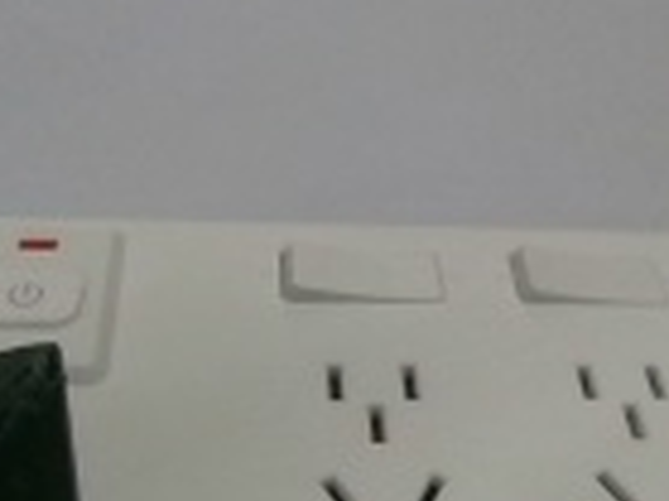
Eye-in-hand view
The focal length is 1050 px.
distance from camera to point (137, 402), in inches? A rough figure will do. Approximately 7 in.
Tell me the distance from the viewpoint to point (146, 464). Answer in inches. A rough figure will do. Approximately 6 in.
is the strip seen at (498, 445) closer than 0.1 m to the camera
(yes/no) No
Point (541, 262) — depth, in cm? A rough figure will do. The depth is 20 cm.
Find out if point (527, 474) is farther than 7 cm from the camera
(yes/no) Yes
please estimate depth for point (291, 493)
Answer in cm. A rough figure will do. The camera is 16 cm from point (291, 493).
